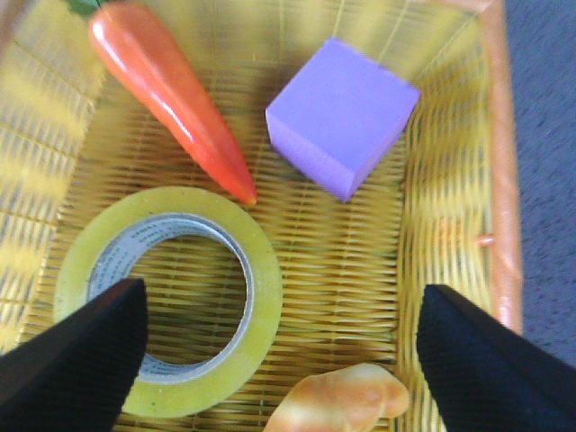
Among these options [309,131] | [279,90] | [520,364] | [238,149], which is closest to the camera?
[520,364]

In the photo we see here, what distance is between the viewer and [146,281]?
0.28 metres

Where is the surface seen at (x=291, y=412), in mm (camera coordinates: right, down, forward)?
(3, 104, 225)

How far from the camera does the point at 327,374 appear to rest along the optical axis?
0.24 m

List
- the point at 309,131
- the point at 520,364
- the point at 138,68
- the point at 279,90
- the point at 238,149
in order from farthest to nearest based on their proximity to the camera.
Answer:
the point at 279,90
the point at 238,149
the point at 138,68
the point at 309,131
the point at 520,364

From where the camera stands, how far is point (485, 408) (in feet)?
0.28

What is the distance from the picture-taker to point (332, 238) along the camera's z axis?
0.926 feet

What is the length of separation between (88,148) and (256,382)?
183 millimetres

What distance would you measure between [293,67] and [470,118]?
12.2 cm

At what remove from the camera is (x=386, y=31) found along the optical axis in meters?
0.29

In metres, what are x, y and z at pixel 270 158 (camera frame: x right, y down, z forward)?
(-0.010, -0.031, 0.296)

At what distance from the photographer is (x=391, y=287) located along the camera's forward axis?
27.2cm

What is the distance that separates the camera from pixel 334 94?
24.0cm

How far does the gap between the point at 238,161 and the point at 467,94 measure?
142 mm

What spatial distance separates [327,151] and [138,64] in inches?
4.71

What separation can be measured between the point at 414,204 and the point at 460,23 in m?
0.11

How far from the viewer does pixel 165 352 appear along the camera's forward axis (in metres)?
0.26

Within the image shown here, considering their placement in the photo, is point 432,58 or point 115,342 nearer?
point 115,342

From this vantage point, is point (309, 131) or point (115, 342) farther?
point (309, 131)

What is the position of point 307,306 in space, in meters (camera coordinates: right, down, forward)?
(0.014, 0.061, 0.270)

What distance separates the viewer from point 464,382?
9.3 cm

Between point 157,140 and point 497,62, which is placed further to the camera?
point 157,140

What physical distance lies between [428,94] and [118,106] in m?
0.21
